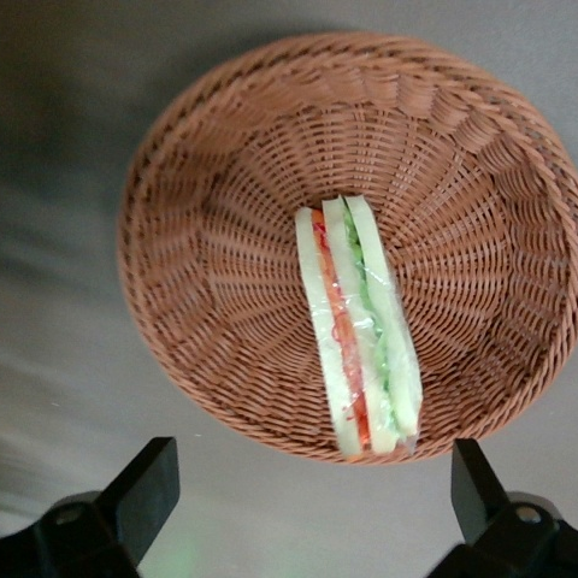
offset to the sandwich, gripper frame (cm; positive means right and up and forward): (2, 2, 10)
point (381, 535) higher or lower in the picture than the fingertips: lower
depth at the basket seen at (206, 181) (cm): 30
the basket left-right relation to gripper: left
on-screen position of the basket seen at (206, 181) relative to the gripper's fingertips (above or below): above
